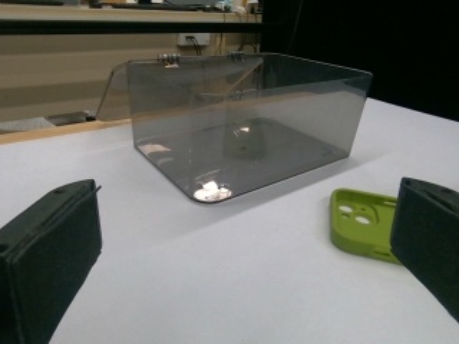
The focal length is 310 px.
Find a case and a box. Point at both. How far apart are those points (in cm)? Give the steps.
Case: at (366, 222), depth ≈ 26.1 cm
Box: at (244, 122), depth ≈ 25.5 cm
Offset in the image plane ≈ 13.3 cm
Depth offset = 26.1 - 25.5 = 0.6 cm
Total distance = √(offset in the image plane² + depth offset²) = √(13.3² + 0.6²) = 13.3 cm
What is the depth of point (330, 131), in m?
0.329
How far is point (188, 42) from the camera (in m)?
1.543
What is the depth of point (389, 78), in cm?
136.7
